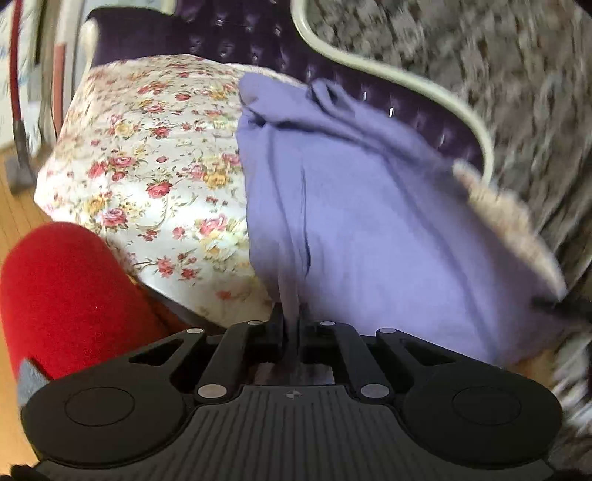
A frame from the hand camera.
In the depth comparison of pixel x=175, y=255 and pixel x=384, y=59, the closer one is pixel x=175, y=255.
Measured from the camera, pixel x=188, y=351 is 76 mm away.
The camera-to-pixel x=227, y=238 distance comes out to 214 mm.
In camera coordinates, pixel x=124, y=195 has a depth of 227 mm.
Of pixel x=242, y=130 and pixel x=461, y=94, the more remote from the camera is pixel x=461, y=94.
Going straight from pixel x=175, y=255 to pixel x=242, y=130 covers 183 mm.
